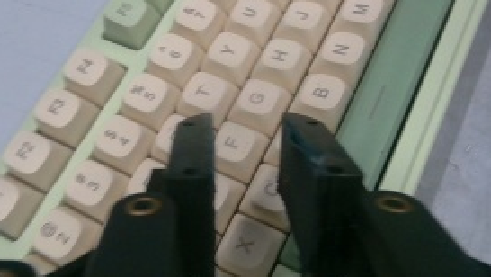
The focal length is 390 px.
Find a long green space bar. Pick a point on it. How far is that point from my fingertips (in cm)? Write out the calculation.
Where the fingertips would meet: pixel (244, 156), depth ~ 10.8 cm
Long green space bar: pixel (392, 74), depth ~ 13.0 cm
Ahead = object depth - fingertip depth = 13.0 - 10.8 = 2.2 cm
Right of the fingertips ~ 5.1 cm
Down from the fingertips ~ -2.8 cm
Total distance = sqrt(ahead**2 + right**2 + down**2) = sqrt(2.2**2 + 5.1**2 + (-2.8)**2) = 6.2 cm
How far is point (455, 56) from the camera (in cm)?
13.6
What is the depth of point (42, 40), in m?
0.213
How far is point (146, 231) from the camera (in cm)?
7.1
